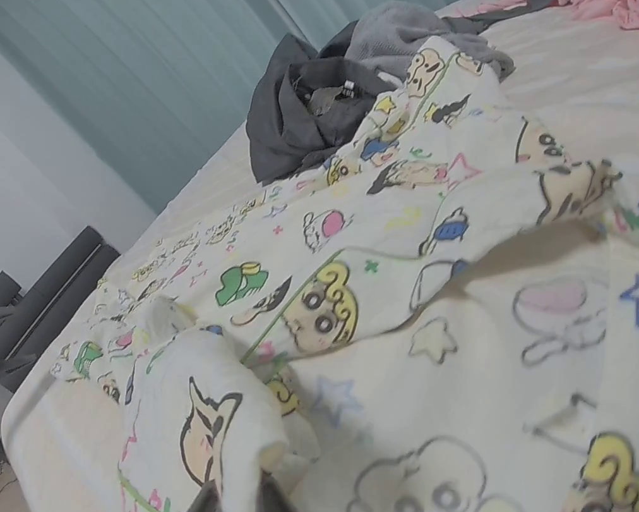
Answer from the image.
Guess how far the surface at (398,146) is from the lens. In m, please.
0.293
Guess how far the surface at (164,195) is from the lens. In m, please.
2.244
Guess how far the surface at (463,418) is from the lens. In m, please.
0.098
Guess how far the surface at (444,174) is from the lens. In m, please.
0.233
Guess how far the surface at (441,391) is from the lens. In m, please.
0.109
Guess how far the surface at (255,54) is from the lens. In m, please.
1.475
